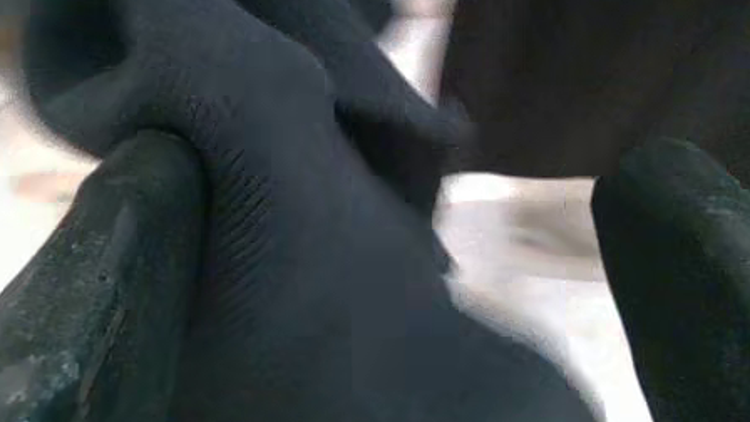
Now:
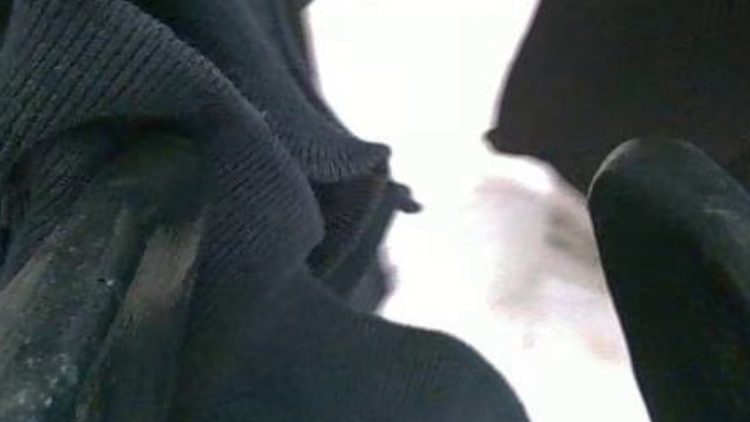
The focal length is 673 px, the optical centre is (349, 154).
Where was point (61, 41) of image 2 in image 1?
moved
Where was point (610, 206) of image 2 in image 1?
on the gripper
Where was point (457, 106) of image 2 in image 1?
hidden
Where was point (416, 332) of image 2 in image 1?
on the gripper
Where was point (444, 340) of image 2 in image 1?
on the gripper
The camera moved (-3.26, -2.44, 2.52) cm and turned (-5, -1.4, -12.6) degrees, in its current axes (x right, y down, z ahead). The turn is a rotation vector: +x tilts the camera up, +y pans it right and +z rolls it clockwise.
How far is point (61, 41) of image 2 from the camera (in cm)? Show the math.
In image 1: it moved, so can't triangulate
Depth ≈ 7.8 cm
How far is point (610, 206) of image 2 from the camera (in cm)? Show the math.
In image 1: it moves with the camera, so can't triangulate
Depth ≈ 9.3 cm
